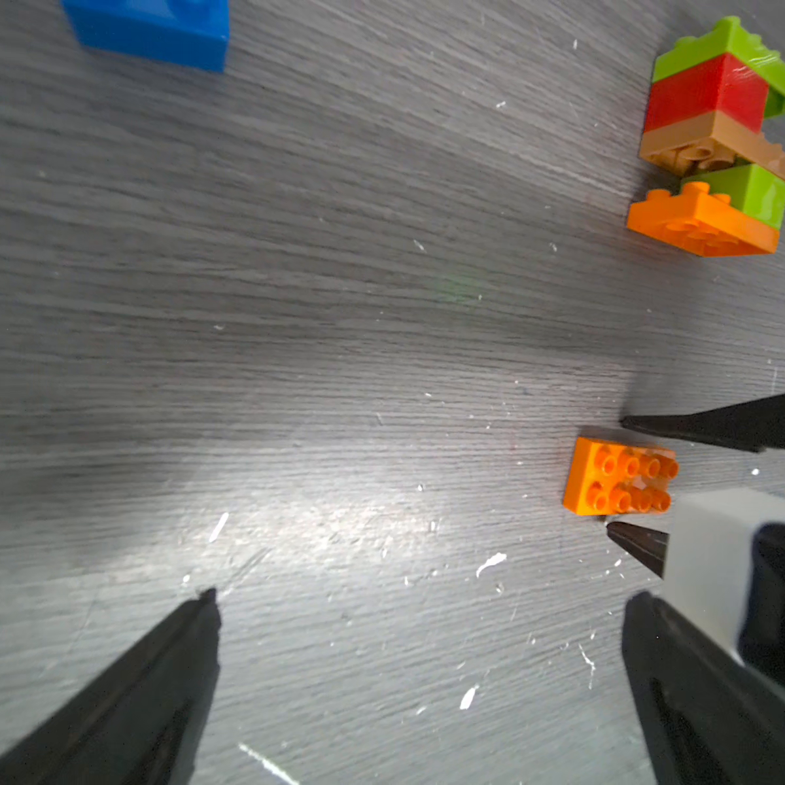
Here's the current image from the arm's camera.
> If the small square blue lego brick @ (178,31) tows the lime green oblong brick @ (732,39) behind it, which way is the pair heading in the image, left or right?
left
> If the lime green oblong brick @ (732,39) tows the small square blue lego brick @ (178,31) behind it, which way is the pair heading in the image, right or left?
right
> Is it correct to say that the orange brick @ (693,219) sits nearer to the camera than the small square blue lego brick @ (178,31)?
no
